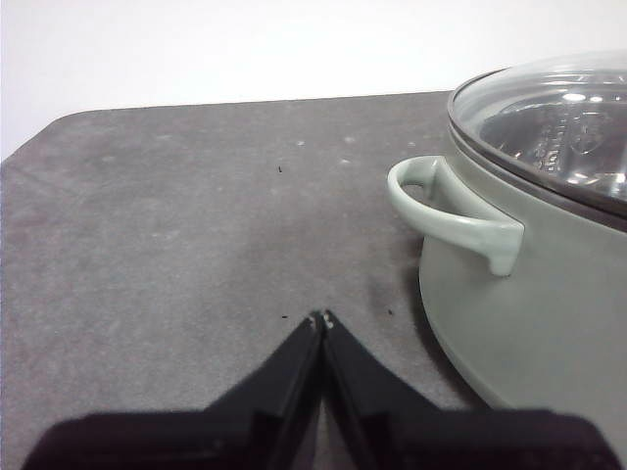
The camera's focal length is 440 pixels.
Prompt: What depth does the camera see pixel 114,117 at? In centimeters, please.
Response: Around 70.3 centimeters.

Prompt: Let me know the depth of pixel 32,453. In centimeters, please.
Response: 5.3 centimeters or so.

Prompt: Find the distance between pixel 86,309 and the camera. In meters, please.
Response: Around 0.325 meters.

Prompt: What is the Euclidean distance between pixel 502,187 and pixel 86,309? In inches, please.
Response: About 11.5 inches apart.

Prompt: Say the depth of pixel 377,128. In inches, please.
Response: That's 24.5 inches.

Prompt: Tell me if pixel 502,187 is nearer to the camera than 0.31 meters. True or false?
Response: True

